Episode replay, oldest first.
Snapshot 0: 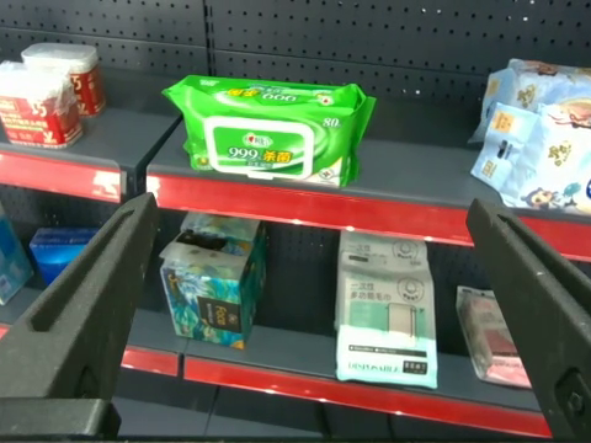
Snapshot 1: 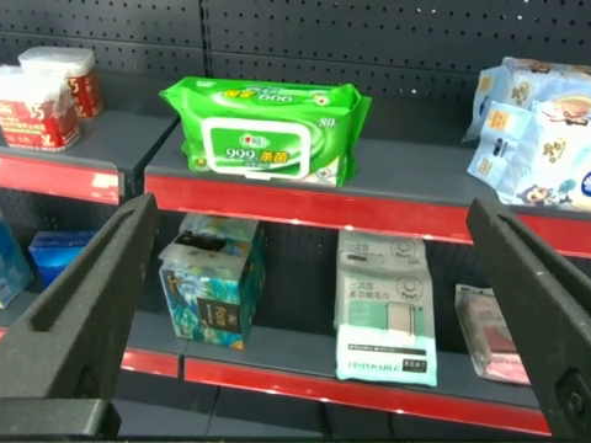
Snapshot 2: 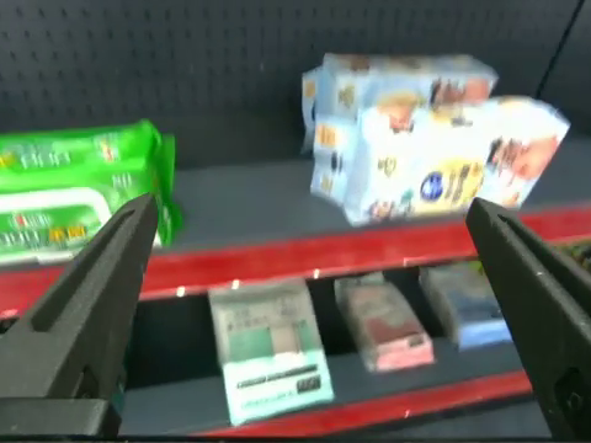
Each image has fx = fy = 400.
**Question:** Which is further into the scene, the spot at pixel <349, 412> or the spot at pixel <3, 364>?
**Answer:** spot at pixel <349, 412>

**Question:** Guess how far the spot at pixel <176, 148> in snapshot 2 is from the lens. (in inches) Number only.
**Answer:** 20.4

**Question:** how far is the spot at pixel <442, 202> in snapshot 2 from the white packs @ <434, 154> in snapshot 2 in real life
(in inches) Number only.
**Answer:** 2.5

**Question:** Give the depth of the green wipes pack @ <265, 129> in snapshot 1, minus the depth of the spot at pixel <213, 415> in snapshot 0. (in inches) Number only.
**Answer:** -20.9

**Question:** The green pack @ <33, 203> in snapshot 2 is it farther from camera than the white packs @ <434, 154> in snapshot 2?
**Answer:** nope

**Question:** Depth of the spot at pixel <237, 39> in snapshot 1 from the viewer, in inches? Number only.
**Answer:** 25.4

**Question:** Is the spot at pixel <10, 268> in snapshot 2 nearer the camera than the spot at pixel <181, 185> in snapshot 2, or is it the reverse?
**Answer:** spot at pixel <10, 268> in snapshot 2

